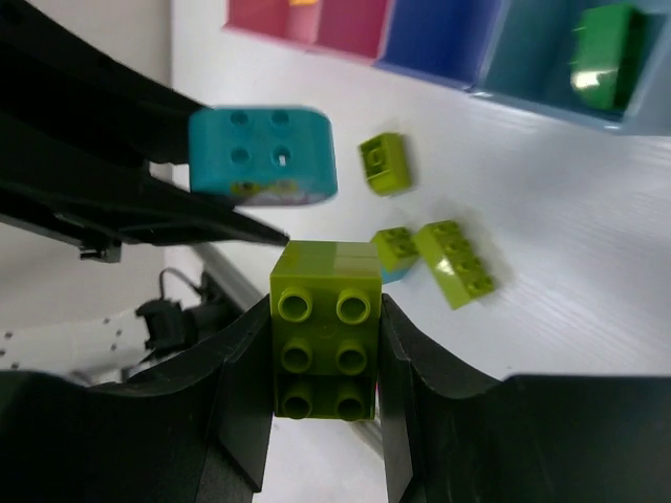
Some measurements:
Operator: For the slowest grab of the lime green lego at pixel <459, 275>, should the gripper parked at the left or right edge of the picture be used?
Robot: left
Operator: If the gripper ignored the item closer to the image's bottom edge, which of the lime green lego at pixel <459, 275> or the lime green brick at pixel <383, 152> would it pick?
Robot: the lime green brick
